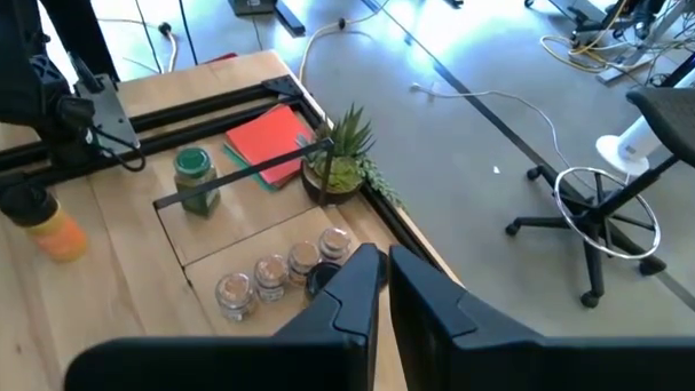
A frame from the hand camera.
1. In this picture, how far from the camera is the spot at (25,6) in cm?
41.8 cm
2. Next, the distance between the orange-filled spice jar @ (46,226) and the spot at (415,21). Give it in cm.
263.4 cm
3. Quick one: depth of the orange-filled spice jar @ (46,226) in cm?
42.0 cm
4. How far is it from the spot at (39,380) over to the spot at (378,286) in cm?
50.7 cm
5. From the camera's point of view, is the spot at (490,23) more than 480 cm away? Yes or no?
no
